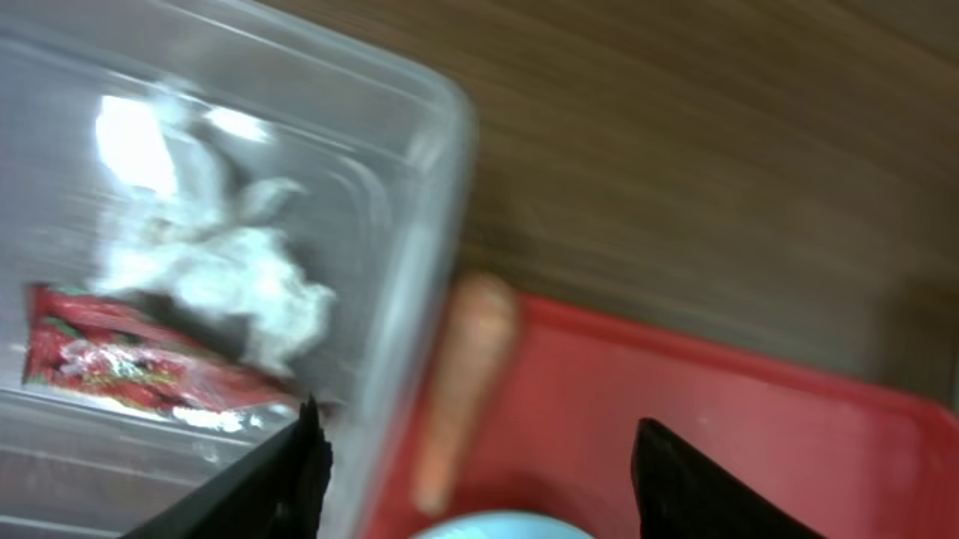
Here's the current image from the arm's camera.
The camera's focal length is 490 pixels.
In the gripper's frame, what is the left/right and up/down move toward the large red serving tray located at column 836, row 443 in centimeters?

24.0 right, 17.4 down

Based on this wrist cam shot, is the red wrapper located at column 105, row 354 left of where the TCP is now?

Yes

How far ahead of the fingertips is the red wrapper located at column 105, row 354, measured along the gripper's pointing direction in centimeters?

11.1

How far must you still advance to be level with the large red serving tray located at column 836, row 443 in centimeters?

16.9

